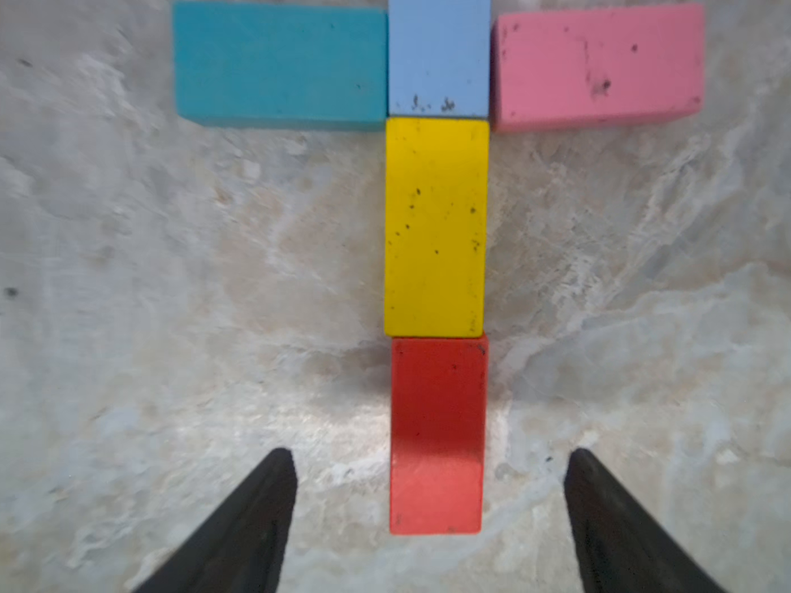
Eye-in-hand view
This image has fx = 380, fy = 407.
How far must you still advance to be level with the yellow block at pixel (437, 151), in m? About 0.048 m, forward only.
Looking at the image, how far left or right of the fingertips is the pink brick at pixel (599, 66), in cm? 4.7 cm right.
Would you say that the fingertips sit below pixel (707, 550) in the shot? No.
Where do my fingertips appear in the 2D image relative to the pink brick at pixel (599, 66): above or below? In the 2D image, the fingertips are below the pink brick at pixel (599, 66).
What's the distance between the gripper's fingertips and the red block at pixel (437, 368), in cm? It's 2.7 cm.
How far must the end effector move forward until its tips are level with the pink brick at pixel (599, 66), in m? About 0.059 m.
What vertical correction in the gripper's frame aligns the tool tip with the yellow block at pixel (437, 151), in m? Move 0.063 m up.
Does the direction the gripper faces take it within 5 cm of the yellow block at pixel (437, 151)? no
